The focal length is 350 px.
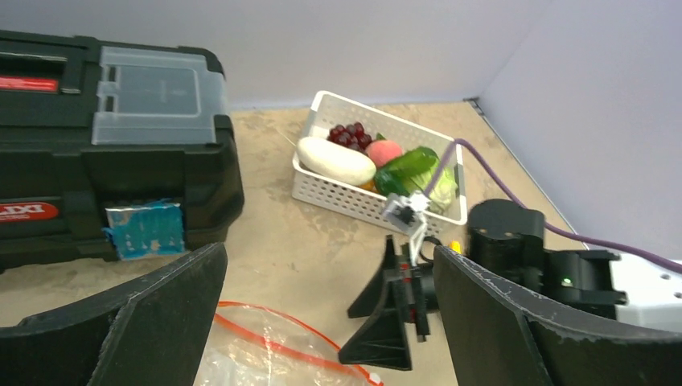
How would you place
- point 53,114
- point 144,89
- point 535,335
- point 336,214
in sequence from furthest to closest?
point 336,214 > point 144,89 > point 53,114 > point 535,335

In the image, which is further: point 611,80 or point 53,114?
point 611,80

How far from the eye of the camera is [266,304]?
47.1cm

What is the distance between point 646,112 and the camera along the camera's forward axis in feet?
2.20

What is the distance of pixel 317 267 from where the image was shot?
52.6 cm

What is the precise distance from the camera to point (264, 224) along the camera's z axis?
1.772ft

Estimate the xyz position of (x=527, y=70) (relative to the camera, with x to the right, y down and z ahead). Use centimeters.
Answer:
(46.1, -31.3, 86.9)

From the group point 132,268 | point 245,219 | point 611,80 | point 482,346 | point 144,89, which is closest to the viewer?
point 482,346

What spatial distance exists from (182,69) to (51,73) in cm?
12.0

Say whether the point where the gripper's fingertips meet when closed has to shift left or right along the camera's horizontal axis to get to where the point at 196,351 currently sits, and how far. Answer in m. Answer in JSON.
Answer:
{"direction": "left", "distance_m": 0.044}

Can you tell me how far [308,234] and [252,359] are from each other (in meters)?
0.20

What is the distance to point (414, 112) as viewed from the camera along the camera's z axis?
0.84 m

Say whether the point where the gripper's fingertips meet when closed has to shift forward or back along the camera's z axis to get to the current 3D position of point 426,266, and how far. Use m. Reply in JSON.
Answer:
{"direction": "forward", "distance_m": 0.227}

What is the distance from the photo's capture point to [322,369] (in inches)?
17.46

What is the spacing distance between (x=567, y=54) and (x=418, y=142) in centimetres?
42.4

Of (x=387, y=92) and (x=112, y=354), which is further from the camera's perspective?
(x=387, y=92)

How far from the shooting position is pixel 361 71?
0.74m

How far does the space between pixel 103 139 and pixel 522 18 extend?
34.61 inches

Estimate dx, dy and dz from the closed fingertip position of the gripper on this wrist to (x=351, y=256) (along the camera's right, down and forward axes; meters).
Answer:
(0.016, 0.075, 0.406)

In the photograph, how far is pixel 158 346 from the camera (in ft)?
0.31

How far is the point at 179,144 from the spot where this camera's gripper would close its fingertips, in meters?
0.24

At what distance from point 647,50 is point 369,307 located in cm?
71.9

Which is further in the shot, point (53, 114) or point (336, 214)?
point (336, 214)

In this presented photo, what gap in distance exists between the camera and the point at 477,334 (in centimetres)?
9.9

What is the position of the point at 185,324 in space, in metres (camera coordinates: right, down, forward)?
(-0.051, 0.042, 0.110)

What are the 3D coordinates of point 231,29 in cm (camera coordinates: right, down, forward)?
(-18.5, -26.8, 55.9)

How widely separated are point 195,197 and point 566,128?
0.82m
